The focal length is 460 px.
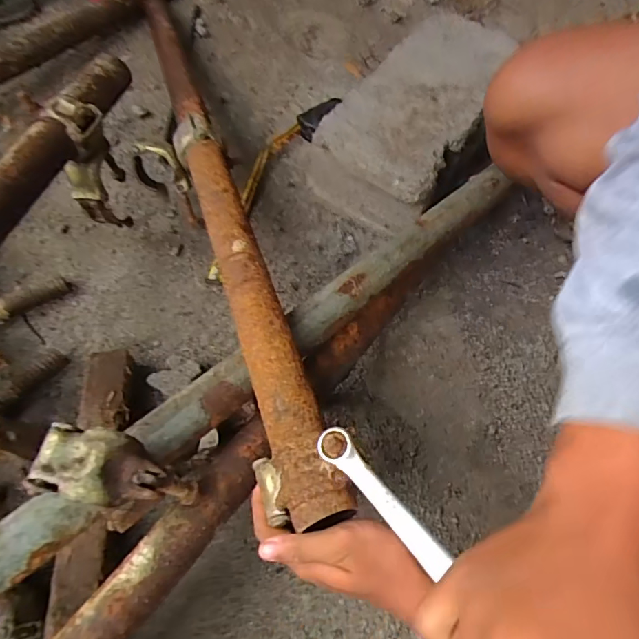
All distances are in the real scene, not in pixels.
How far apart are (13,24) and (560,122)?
1.051 m

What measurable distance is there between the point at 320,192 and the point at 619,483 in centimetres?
58.0

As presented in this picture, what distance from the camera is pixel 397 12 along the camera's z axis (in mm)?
985

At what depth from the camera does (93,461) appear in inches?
13.11

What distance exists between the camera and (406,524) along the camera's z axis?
0.285 metres

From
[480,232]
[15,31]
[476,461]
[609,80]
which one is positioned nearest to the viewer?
[609,80]

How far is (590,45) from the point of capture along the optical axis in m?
0.377

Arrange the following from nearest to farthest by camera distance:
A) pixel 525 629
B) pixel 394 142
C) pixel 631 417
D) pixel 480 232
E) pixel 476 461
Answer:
pixel 525 629 < pixel 631 417 < pixel 476 461 < pixel 394 142 < pixel 480 232

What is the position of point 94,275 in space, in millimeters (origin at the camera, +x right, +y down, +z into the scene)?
(-316, -62, 650)

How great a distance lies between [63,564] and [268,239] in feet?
1.521

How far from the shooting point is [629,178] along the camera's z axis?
26.1cm

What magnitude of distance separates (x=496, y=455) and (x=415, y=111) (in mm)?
474

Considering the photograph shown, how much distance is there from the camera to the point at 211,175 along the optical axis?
55.2cm

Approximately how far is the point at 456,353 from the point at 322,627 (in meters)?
0.345

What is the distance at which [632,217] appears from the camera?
25.5 cm

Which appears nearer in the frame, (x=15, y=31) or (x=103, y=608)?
(x=103, y=608)

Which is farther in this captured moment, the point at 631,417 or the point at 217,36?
the point at 217,36

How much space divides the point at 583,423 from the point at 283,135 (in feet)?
2.228

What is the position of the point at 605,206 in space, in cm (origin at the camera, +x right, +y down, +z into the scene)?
(17.2, -6.8, 27.3)

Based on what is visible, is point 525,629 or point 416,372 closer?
point 525,629

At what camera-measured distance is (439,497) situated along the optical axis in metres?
0.520

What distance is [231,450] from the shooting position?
0.442 metres

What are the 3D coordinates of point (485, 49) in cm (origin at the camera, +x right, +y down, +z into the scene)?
(28.0, -45.5, 76.4)
